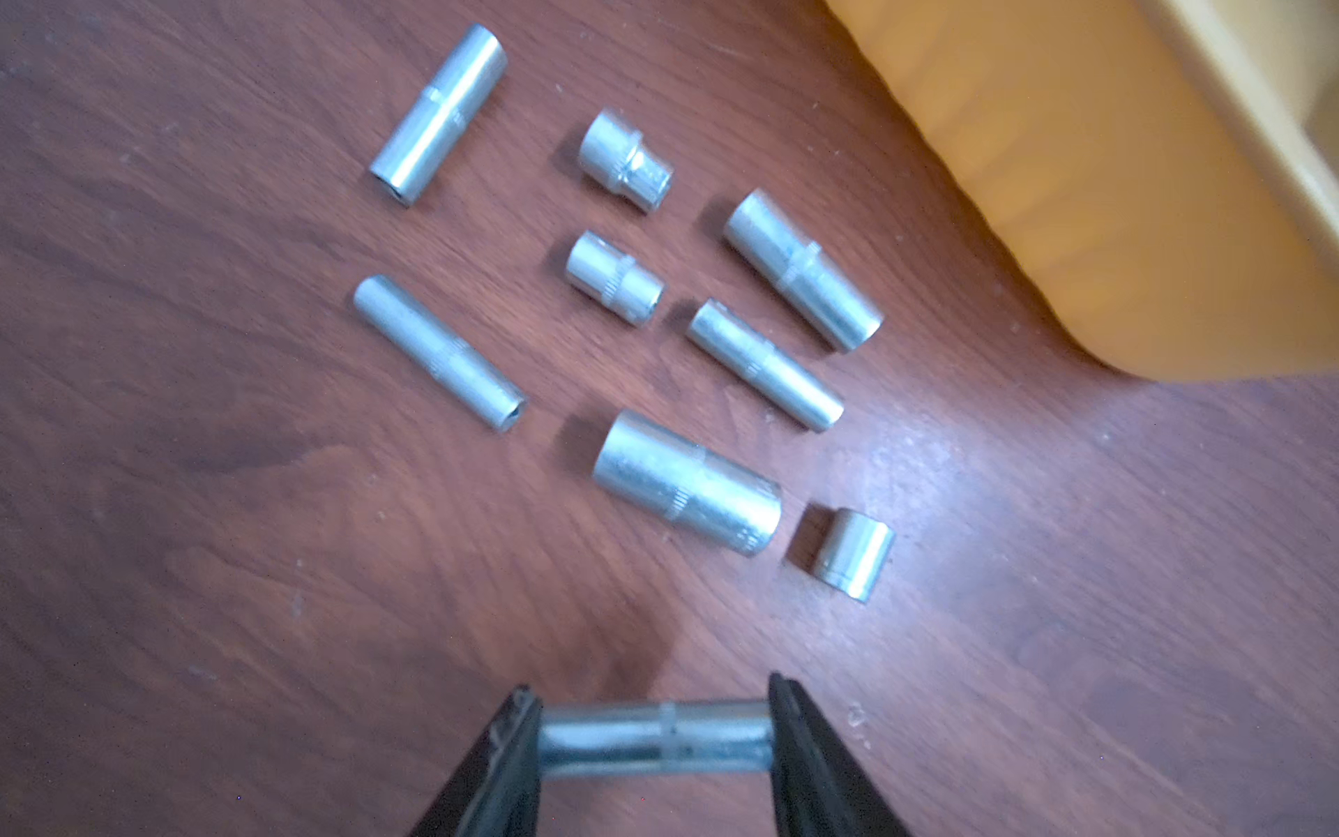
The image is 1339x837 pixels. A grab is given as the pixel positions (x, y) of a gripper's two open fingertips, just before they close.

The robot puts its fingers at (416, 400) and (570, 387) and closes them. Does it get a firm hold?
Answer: No

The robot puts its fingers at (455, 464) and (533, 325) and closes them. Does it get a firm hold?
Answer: Yes

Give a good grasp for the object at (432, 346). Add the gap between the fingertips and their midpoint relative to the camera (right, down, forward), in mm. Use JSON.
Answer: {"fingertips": [[403, 409], [490, 303]], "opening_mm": 35, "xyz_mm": [-57, -18, 125]}

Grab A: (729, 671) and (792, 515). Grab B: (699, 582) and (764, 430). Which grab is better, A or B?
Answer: B

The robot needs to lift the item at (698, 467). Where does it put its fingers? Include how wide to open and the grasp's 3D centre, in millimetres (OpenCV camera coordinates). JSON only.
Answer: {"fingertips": [[651, 559], [716, 407]], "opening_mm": 42, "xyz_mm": [6, 14, 127]}

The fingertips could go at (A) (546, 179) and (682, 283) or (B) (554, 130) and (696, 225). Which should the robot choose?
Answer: B

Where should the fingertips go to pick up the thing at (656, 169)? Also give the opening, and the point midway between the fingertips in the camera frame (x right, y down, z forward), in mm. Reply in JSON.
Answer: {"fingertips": [[554, 149], [699, 196]], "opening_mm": 42, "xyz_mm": [-9, -66, 131]}

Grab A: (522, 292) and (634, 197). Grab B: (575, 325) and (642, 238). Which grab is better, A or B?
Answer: B

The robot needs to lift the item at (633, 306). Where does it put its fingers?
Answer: [[563, 340], [671, 241]]

